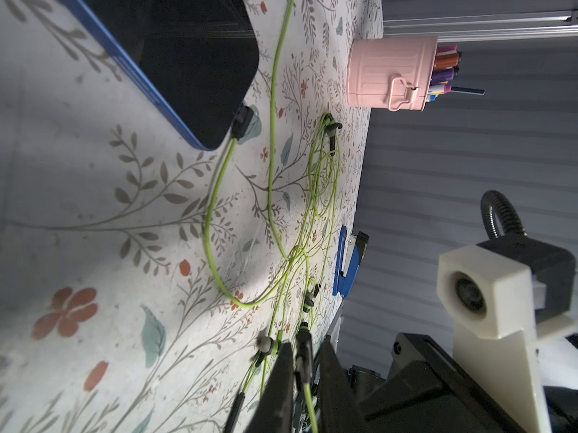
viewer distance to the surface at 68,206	0.080m
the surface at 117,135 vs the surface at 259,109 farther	the surface at 259,109
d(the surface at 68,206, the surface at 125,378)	0.074m
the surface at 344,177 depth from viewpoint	0.464m
